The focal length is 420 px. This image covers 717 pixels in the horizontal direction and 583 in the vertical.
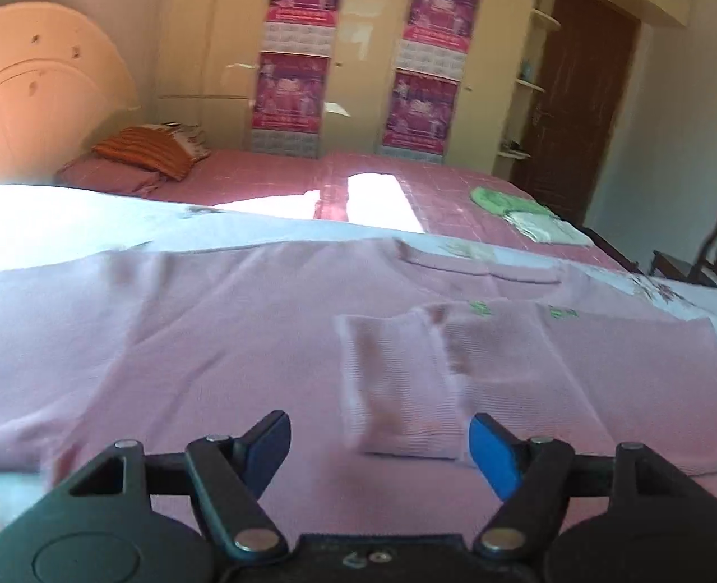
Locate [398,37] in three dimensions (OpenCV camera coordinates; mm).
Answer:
(197, -1391, 1970)

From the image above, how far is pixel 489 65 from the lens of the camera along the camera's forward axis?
2.071 metres

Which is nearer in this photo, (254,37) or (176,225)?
(176,225)

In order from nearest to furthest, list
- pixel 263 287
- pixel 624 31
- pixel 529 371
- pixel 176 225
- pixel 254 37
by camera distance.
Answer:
pixel 529 371
pixel 263 287
pixel 176 225
pixel 254 37
pixel 624 31

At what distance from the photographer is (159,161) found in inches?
53.00

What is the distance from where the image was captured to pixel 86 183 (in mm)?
1146

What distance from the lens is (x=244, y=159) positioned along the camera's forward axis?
66.37 inches

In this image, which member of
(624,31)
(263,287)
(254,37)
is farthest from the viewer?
(624,31)

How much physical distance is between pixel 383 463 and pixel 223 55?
234.8cm

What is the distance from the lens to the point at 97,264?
255 millimetres

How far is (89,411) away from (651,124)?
133.89 inches

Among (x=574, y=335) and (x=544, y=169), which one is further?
(x=544, y=169)

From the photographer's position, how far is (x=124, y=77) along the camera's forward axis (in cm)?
149.2

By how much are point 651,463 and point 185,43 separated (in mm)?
2481

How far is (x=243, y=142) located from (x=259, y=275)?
2.187m

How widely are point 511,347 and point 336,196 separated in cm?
107.0

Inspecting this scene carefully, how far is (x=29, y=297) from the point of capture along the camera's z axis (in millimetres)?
211

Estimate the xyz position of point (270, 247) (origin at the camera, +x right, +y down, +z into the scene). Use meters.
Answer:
(-0.065, -0.033, 0.302)

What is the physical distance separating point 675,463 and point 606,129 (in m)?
3.368

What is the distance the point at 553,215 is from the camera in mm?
1366

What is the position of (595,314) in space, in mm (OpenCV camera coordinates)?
(190, 16, 298)

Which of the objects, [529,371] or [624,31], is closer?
[529,371]

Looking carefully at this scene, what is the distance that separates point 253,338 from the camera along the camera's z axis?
213mm
